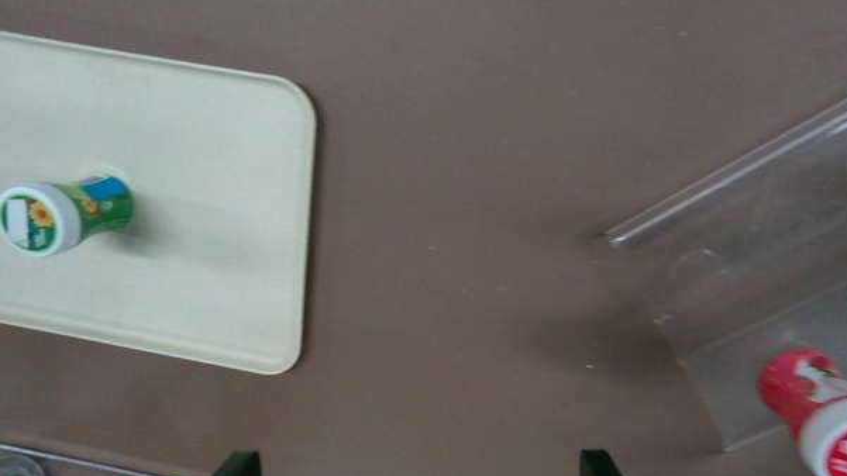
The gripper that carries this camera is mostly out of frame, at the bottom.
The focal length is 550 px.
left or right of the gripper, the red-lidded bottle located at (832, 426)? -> Right
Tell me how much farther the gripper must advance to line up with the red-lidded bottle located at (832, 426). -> 5.4 in
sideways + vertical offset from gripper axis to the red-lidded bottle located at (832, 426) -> Right 8.5 in / down 2.0 in
